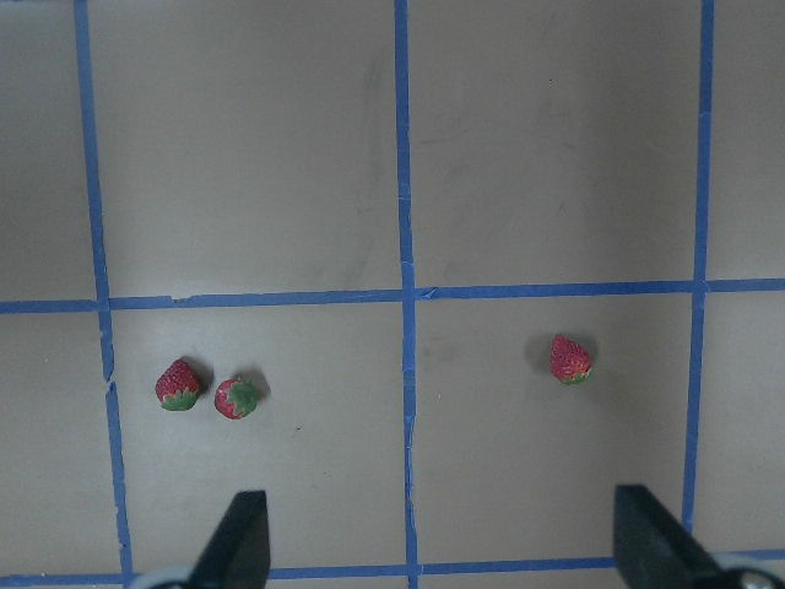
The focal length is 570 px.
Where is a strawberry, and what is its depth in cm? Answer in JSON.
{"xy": [570, 362], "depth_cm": 43.9}
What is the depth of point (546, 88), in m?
0.440
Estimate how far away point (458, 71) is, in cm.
43.7
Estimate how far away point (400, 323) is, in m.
0.462
